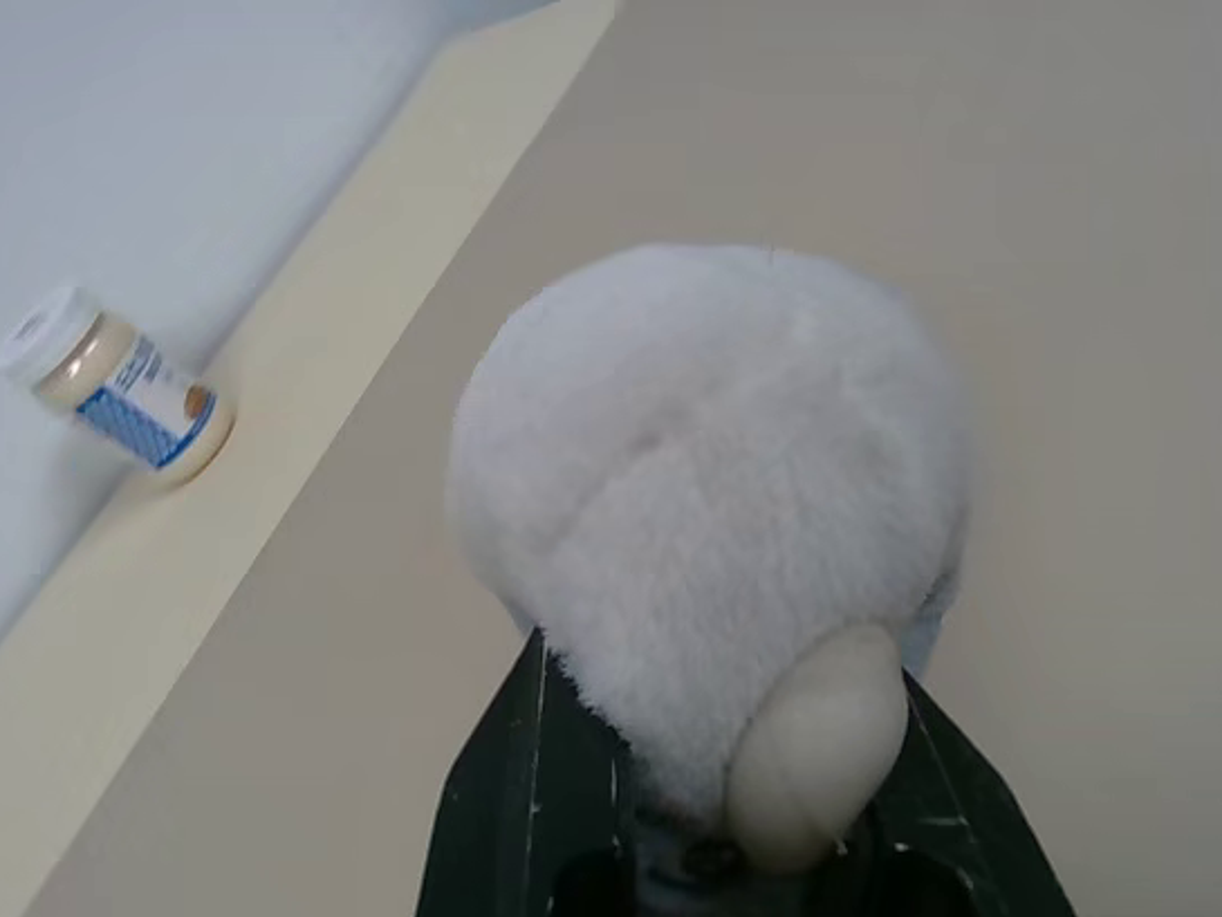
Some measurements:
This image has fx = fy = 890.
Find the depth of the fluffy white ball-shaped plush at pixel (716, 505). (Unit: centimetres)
It's about 6.6 cm away.
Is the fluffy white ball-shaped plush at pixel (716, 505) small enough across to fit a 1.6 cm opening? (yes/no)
No
